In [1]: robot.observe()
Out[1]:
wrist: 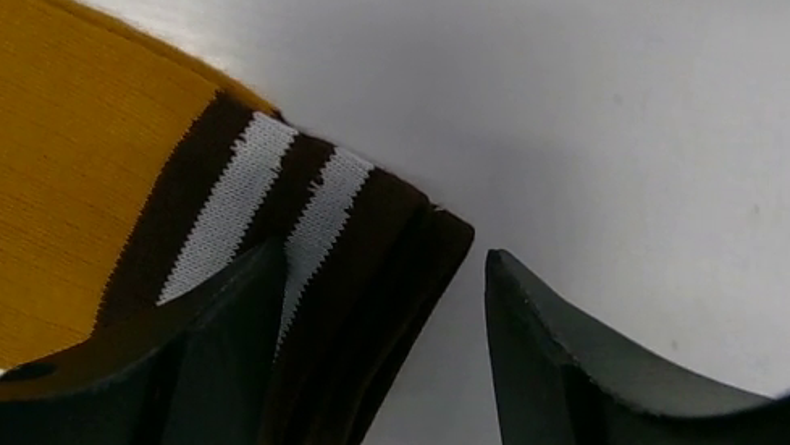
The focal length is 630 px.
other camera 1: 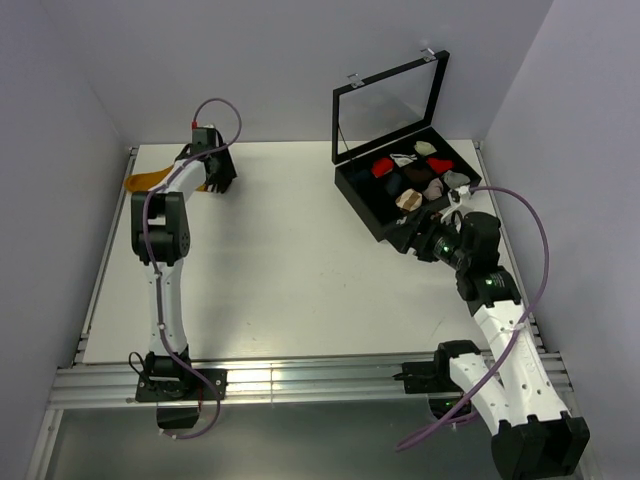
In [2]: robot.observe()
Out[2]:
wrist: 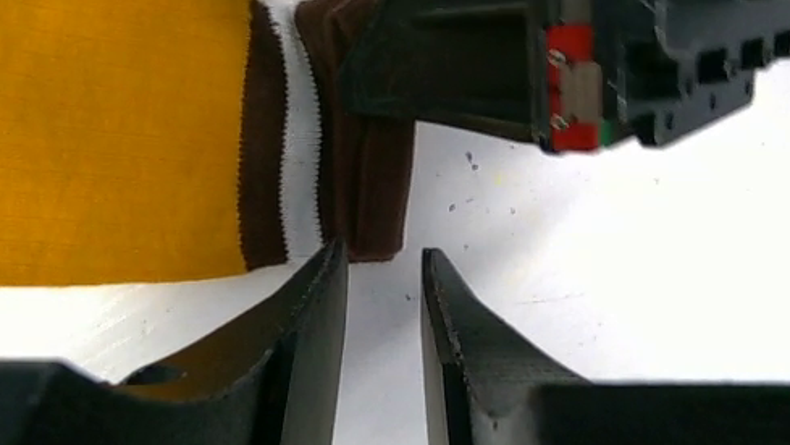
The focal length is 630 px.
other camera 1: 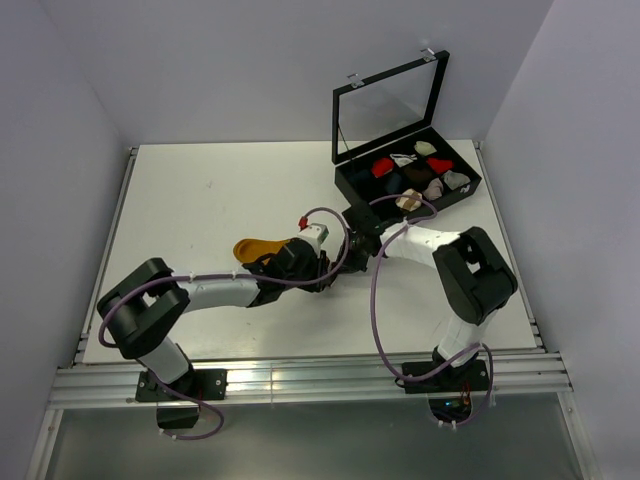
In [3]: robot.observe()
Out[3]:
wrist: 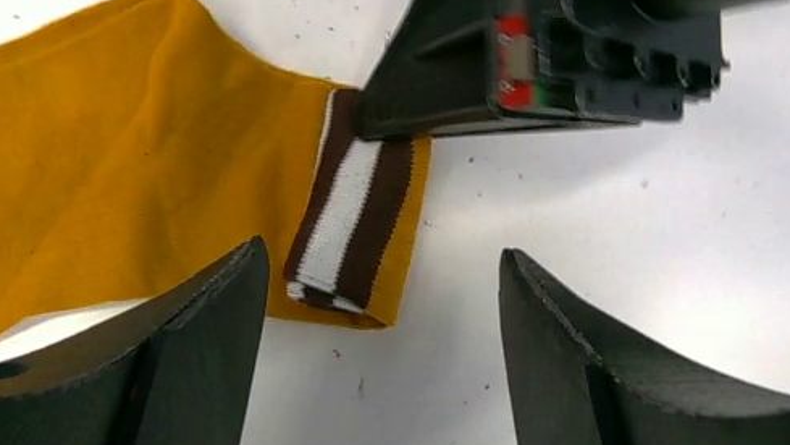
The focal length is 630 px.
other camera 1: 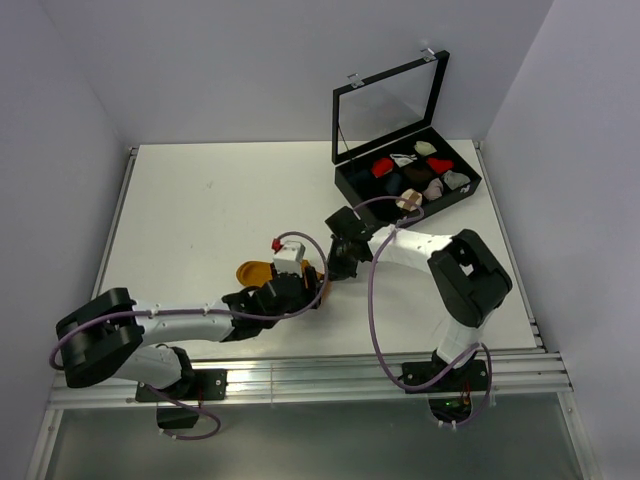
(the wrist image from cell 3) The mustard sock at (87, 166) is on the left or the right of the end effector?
Left.

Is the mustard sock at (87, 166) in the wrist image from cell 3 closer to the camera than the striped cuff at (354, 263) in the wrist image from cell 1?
No.

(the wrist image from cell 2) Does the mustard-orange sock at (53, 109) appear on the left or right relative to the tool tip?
Left.

